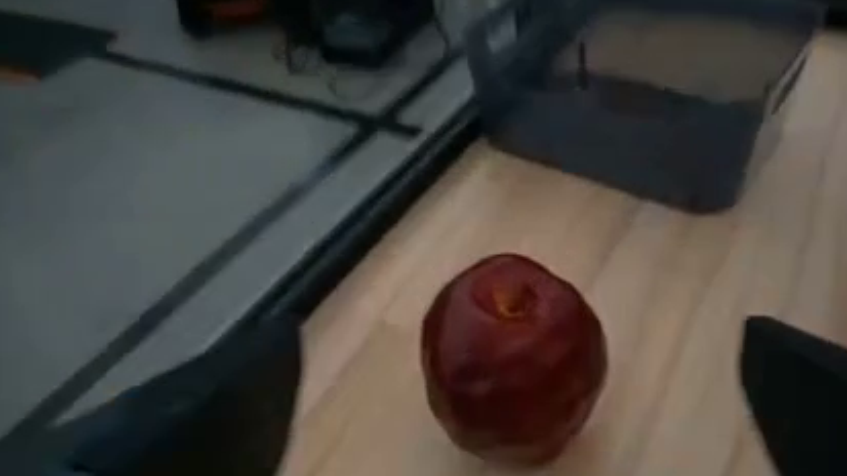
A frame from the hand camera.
1. How broad is the dark red apple at (x=515, y=364)?
A: 1.5 centimeters
B: 3.3 centimeters
C: 0.7 centimeters
D: 7.2 centimeters
D: 7.2 centimeters
